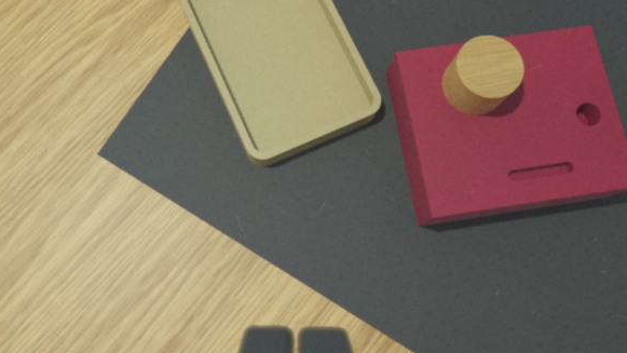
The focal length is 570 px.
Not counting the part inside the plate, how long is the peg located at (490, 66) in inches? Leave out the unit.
1.0

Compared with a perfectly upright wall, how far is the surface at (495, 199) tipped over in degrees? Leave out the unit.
90

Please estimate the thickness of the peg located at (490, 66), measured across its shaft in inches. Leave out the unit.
1.4

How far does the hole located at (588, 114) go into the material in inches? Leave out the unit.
0.5

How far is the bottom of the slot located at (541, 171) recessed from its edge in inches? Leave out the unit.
0.2

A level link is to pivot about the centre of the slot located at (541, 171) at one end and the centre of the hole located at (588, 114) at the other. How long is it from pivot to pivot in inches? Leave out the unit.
1.7

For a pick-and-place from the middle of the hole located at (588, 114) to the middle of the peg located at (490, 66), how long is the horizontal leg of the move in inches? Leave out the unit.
2.6

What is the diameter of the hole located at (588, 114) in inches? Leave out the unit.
0.5

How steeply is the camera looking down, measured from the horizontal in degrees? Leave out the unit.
76

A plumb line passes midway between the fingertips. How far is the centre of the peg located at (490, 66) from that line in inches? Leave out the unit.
6.7

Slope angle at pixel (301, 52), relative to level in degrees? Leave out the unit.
0

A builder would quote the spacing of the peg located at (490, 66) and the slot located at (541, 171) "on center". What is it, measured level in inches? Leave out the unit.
2.3

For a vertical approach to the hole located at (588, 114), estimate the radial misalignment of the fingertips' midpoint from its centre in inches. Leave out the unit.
8.1

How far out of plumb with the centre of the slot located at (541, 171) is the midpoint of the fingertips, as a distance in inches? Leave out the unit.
6.4

